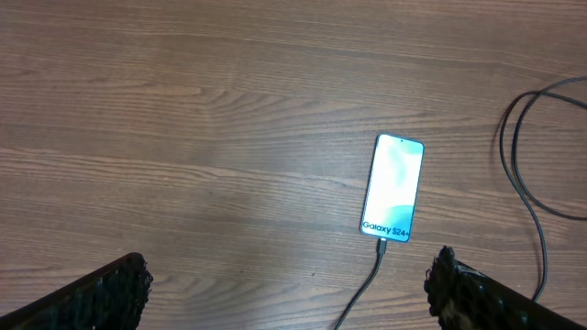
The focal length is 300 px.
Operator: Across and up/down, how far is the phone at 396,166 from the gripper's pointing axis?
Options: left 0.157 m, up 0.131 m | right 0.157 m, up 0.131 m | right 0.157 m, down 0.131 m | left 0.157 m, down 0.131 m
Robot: right 0.157 m, down 0.131 m
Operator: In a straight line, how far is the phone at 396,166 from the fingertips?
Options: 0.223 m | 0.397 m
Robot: 0.397 m
